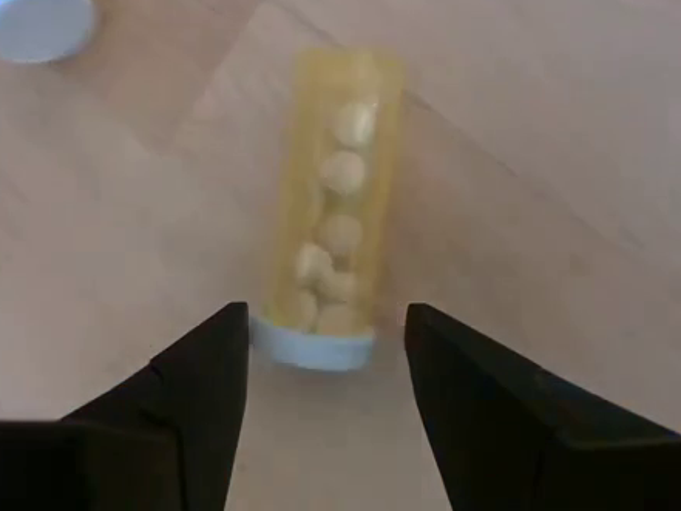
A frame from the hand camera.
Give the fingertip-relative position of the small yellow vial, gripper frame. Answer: 0.4 cm to the right, 2.1 cm up and 2.0 cm forward
